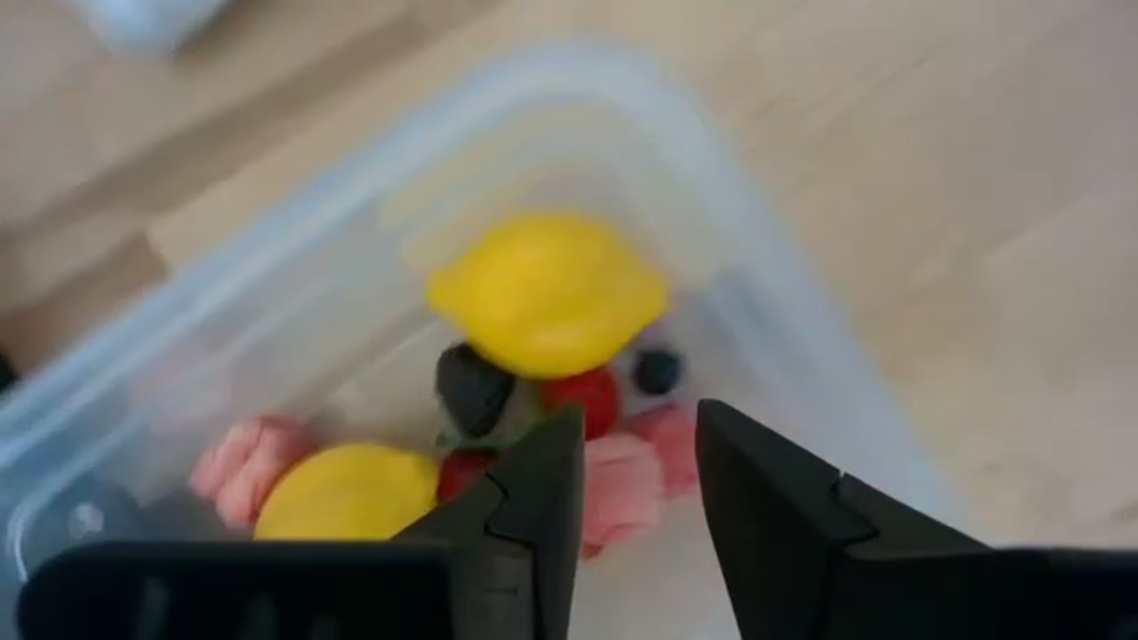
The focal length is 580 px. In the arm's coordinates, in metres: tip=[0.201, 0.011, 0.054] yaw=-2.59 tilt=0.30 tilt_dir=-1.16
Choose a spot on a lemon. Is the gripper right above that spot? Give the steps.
Lemon: at (546, 292)
Going straight down, the gripper lands at: (603, 384)
Offset right in the picture ≈ -0.015 m
Offset up in the picture ≈ 0.025 m
Picture right, in the arm's axes = (cos(yaw), sin(yaw)) = (cos(-2.59), sin(-2.59)) = (-0.852, -0.524)
Picture up, in the arm's axes = (-sin(yaw), cos(yaw)) = (0.524, -0.852)
Move = offset right × picture right + offset up × picture up = -0.015 × (-0.852, -0.524) + 0.025 × (0.524, -0.852) = (0.026, -0.013) m
Target = tip + move = (0.201, 0.011) + (0.026, -0.013) = (0.227, -0.002) m
Length of the move = √(0.026² + (-0.013)²) = 0.029 m
Lined up (within 0.02 m)? 0.029 ≥ 0.02, so no
